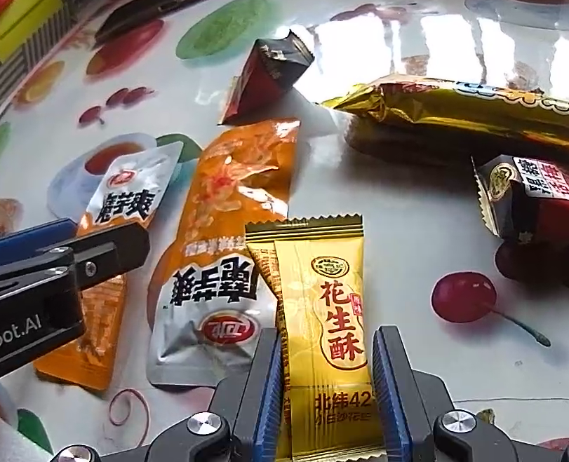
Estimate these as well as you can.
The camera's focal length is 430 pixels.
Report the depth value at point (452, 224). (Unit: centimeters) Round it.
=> 14 cm, roughly.
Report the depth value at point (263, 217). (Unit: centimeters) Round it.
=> Looks like 17 cm.
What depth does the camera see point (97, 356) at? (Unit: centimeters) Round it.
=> Roughly 16 cm.
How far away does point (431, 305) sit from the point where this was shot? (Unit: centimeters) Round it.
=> It's 13 cm away.
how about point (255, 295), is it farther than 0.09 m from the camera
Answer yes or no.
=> yes
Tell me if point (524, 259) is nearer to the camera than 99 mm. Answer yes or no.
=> no
